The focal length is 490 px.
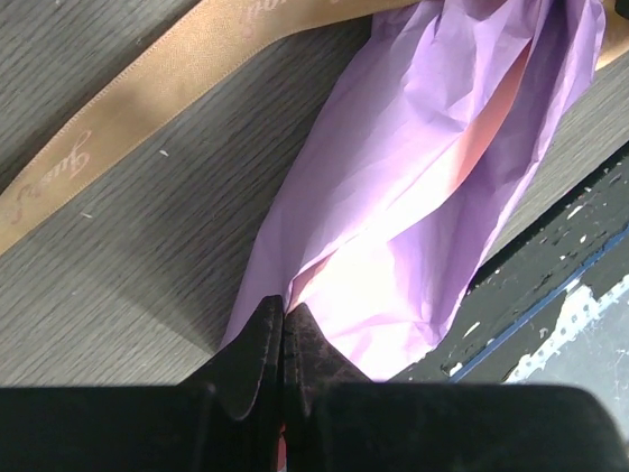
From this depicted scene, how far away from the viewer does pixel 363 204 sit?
0.419 feet

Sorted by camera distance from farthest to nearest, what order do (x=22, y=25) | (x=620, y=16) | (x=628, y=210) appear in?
(x=628, y=210) → (x=620, y=16) → (x=22, y=25)

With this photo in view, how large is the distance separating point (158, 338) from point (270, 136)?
0.10m

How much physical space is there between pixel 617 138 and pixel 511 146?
15.9 centimetres

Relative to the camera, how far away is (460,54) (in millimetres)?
130

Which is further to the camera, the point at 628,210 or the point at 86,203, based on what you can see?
the point at 628,210

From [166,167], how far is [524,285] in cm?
23.5

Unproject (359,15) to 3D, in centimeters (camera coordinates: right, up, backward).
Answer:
(1.4, 7.2, -16.1)

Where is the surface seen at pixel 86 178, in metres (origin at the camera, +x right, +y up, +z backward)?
(-0.076, 0.019, -0.158)

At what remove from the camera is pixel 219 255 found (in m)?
0.20

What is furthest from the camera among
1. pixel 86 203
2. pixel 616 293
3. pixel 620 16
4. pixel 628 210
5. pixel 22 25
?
pixel 616 293

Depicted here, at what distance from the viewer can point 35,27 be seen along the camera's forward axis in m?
0.13

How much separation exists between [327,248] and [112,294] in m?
0.10

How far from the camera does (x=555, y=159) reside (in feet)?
0.85

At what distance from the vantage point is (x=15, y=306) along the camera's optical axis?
17.0 centimetres

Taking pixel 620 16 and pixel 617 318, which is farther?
pixel 617 318

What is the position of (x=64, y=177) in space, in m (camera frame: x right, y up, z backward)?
(-0.082, 0.019, -0.154)

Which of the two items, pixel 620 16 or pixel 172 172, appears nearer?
pixel 172 172

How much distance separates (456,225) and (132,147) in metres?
0.12

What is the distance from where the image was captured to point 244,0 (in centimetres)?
15.2

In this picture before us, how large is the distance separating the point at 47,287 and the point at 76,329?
23 millimetres

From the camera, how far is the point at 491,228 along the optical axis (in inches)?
6.65

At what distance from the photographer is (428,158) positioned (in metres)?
0.13
